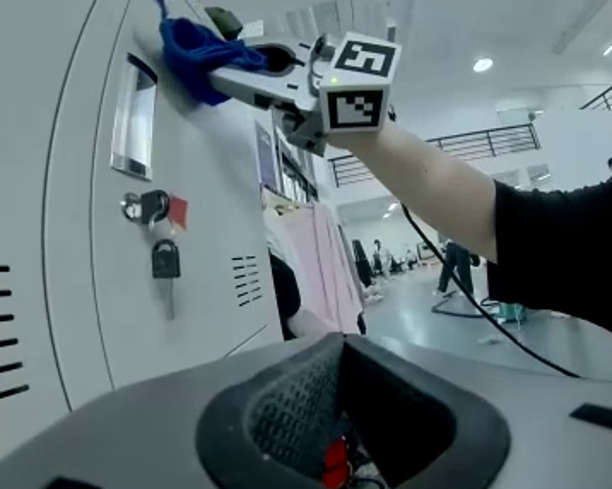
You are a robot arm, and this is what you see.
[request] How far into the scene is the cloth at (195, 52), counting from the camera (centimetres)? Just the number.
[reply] 20.1
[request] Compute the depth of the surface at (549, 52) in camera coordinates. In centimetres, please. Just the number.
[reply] 311.9
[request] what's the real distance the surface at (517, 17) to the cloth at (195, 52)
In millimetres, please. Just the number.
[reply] 5896
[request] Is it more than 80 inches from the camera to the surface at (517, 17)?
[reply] yes
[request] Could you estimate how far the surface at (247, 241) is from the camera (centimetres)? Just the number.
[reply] 35.9
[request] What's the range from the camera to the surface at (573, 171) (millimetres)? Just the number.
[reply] 3874
